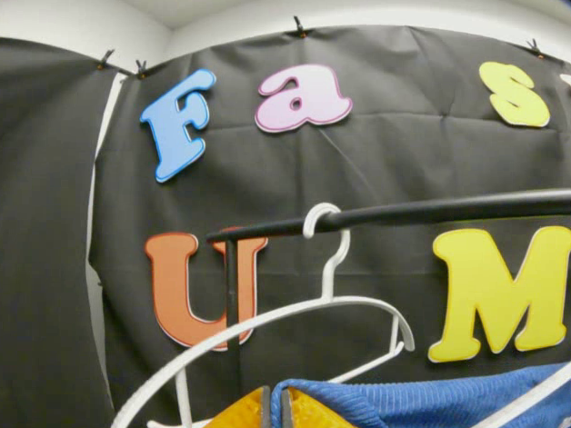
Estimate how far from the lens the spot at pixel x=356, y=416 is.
about 4.4 in
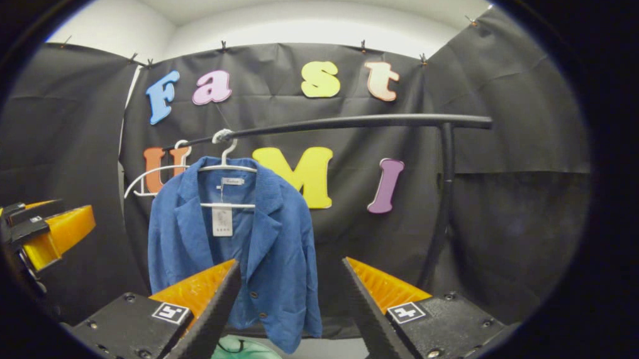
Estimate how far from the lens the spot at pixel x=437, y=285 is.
about 30.8 in
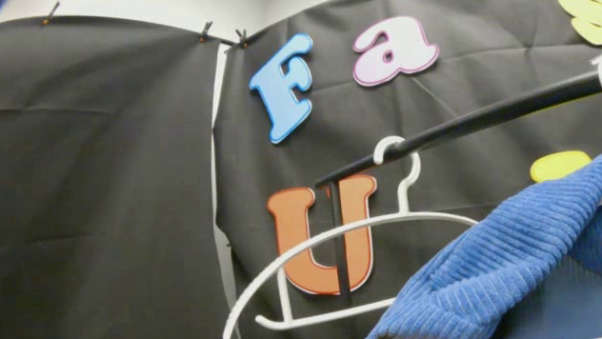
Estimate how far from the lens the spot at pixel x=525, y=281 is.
about 3.4 in
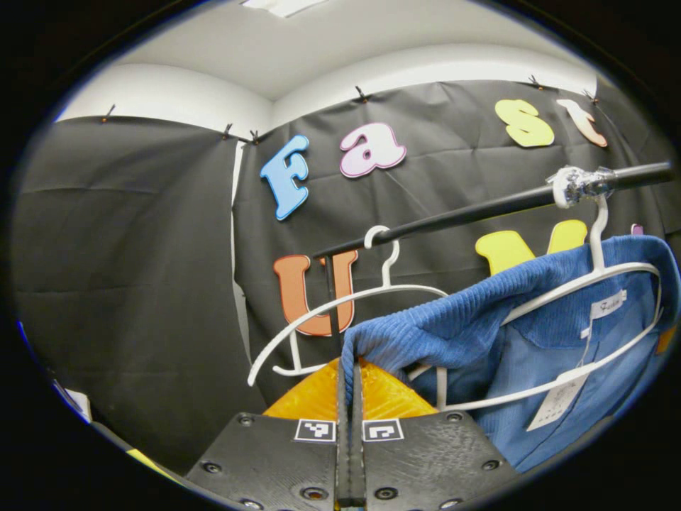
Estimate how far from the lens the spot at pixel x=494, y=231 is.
about 18.0 in
